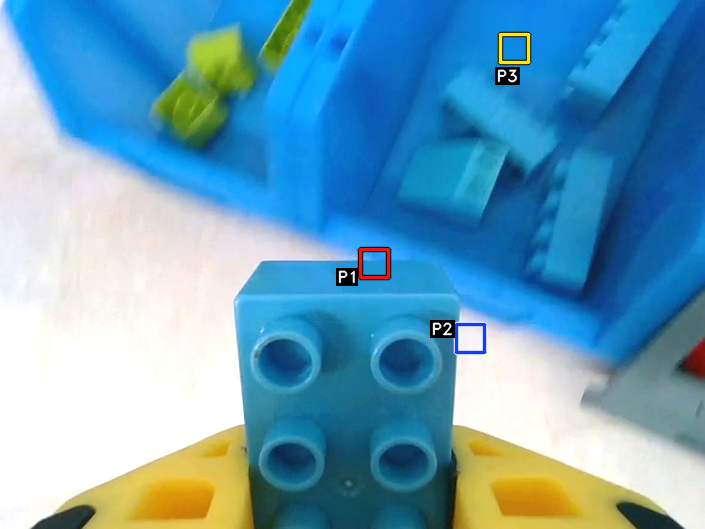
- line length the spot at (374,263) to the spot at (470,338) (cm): 19
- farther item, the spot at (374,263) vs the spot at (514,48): spot at (514,48)
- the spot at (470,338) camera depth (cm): 26
